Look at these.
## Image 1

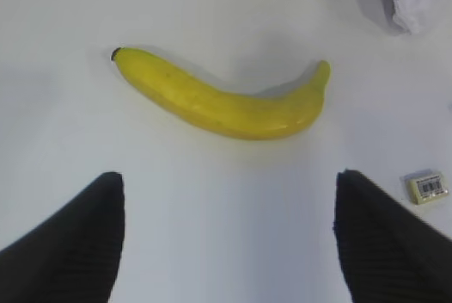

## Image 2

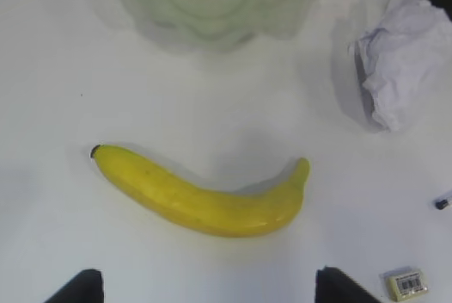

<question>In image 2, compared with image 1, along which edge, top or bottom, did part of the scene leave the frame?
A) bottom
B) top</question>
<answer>A)</answer>
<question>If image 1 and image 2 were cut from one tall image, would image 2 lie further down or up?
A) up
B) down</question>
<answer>A)</answer>
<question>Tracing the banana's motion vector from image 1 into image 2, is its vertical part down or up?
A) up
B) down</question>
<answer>B)</answer>
